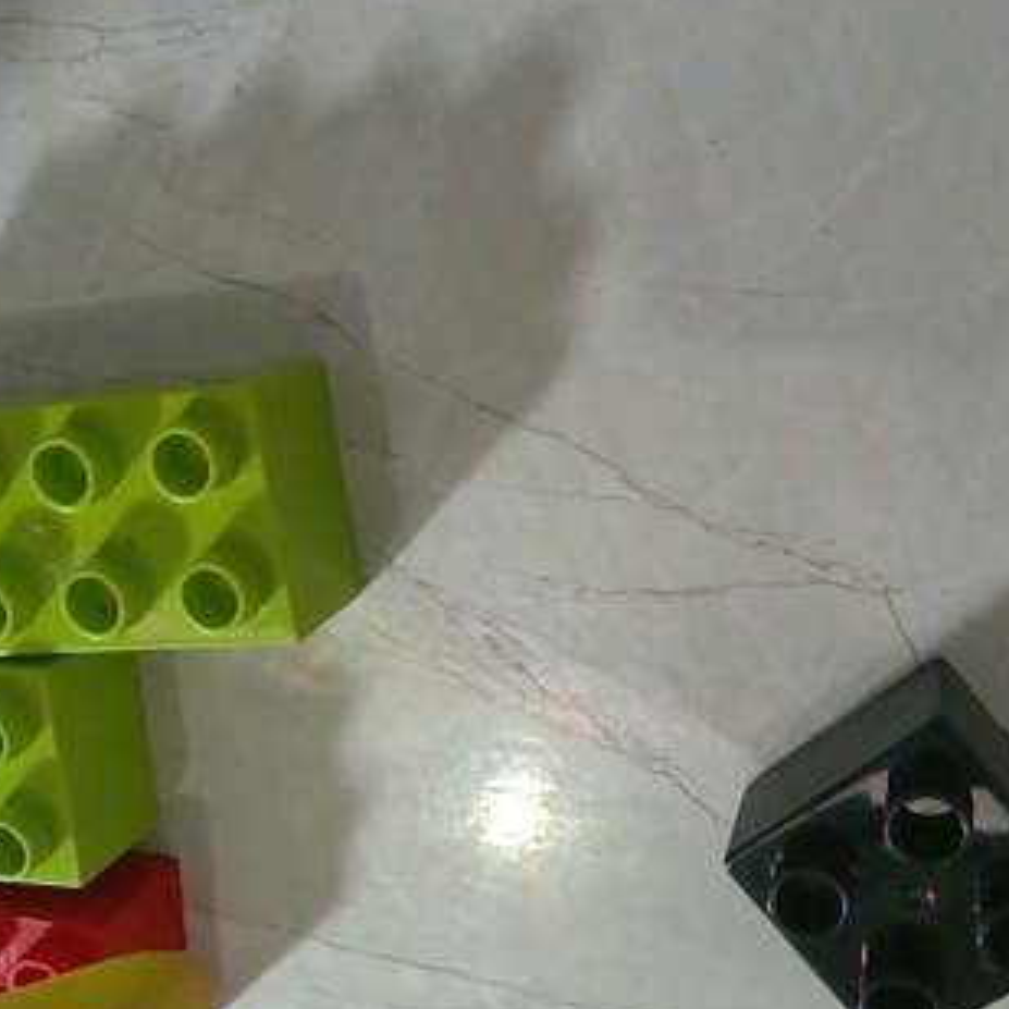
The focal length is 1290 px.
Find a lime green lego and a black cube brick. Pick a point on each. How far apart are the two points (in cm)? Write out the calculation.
Lime green lego: pixel (128, 517), depth ≈ 15.3 cm
Black cube brick: pixel (906, 844), depth ≈ 13.8 cm
Gap across the image ≈ 9.6 cm
Depth gap = 15.3 - 13.8 = 1.5 cm
Straight-line distance = sqrt(gap across the image^2 + depth gap^2) = sqrt(9.6^2 + 1.5^2) = 9.7 cm
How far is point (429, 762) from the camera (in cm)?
17.5
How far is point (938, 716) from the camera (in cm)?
13.9
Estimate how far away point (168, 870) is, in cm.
18.7
